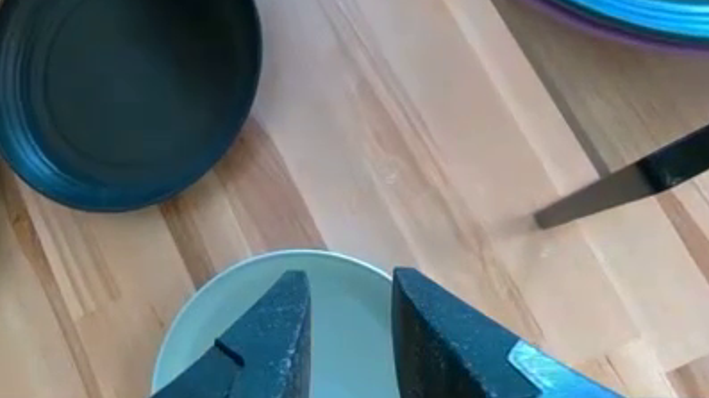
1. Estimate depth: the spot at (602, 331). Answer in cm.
33.8 cm
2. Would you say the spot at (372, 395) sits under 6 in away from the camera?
No
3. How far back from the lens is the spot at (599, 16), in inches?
7.0 in
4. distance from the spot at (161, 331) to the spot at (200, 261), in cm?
5.2 cm
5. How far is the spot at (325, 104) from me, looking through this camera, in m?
0.367 m
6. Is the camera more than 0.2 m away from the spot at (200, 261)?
Yes
